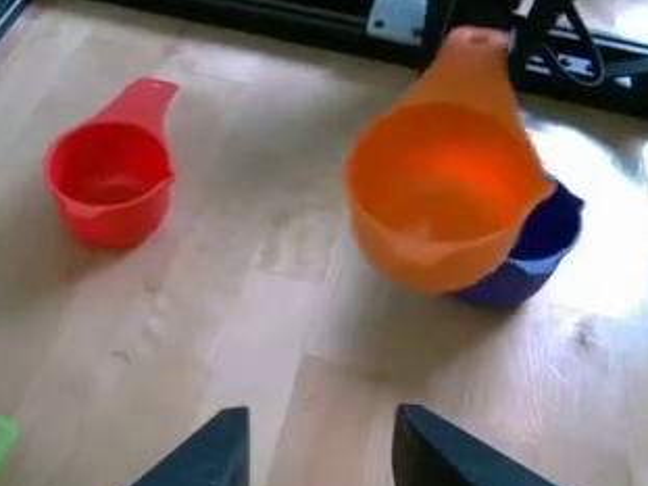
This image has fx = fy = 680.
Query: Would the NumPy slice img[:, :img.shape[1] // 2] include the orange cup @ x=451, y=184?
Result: No
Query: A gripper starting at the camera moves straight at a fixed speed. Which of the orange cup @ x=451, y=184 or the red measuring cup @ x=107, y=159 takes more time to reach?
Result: The red measuring cup
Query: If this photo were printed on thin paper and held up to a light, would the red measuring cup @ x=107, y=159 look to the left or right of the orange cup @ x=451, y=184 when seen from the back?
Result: Right
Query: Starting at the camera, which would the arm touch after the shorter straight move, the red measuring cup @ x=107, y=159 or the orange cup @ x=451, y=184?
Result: The orange cup
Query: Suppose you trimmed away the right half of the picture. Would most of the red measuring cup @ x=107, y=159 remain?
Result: Yes
